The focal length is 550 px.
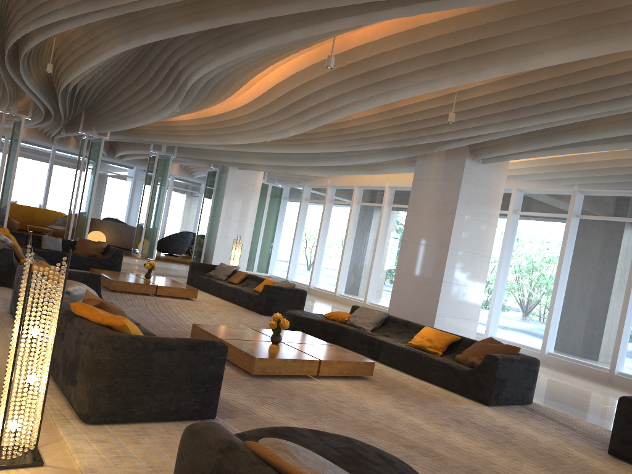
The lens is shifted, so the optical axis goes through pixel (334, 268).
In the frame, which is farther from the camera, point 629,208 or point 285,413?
point 629,208

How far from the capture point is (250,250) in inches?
741

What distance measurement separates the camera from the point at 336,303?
15804 mm

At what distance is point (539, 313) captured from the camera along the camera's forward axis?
11.2 m

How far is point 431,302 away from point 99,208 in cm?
1719

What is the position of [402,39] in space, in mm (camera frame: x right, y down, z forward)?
(768, -2601, 6206)

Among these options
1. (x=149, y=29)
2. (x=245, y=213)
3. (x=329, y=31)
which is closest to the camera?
(x=329, y=31)

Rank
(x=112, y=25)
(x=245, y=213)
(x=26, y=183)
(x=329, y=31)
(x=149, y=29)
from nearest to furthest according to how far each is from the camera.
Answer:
(x=329, y=31)
(x=149, y=29)
(x=112, y=25)
(x=245, y=213)
(x=26, y=183)

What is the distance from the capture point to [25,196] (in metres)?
20.9

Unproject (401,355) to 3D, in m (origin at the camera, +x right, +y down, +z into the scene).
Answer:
(0.88, 1.15, 7.24)

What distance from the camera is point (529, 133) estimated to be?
829 cm

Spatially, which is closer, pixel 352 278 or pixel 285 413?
pixel 285 413

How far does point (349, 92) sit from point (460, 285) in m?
4.21

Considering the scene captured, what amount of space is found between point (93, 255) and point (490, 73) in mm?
9866

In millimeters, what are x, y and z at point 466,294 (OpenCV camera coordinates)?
(2484, 482, 10351)

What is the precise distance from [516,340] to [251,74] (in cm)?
749

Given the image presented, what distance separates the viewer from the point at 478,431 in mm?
5033

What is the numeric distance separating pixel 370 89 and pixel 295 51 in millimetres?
1112

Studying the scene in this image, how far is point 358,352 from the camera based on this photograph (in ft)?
26.2

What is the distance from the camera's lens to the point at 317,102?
340 inches

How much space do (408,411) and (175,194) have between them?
2110cm

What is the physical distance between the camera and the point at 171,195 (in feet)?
79.5

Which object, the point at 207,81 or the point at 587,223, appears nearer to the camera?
the point at 207,81
